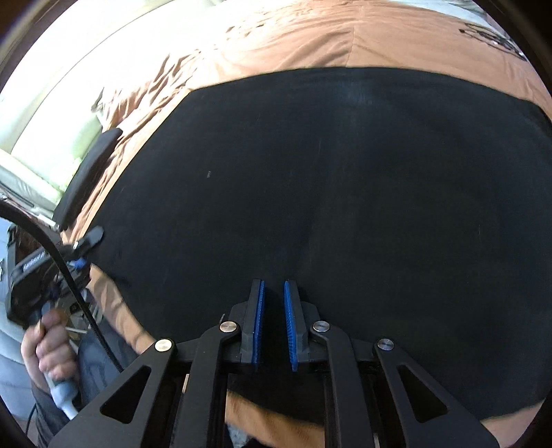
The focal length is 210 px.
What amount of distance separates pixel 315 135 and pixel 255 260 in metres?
0.102

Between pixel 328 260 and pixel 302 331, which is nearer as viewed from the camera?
pixel 302 331

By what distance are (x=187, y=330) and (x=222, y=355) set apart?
0.271 feet

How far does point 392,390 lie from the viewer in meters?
0.043

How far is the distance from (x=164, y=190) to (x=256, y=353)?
0.591 feet

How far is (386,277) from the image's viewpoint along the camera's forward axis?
0.330 ft

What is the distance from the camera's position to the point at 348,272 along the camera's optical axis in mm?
110

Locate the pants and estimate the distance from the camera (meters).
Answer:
[328,172], 0.137 meters

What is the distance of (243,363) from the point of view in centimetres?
6.2

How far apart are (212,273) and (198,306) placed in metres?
0.025

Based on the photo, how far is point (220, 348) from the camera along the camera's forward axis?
64 millimetres

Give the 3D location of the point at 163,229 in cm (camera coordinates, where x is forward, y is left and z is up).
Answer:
(17.2, 9.6, 0.1)

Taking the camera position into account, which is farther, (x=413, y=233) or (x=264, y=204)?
(x=264, y=204)

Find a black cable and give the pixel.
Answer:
(69,275)

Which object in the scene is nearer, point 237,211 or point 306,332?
point 306,332

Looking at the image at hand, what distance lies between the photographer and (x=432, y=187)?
0.105m

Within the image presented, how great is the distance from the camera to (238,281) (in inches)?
5.21

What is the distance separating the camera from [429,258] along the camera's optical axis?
94mm

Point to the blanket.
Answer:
(310,41)

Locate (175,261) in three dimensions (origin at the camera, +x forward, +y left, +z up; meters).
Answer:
(0.155, 0.076, -0.024)
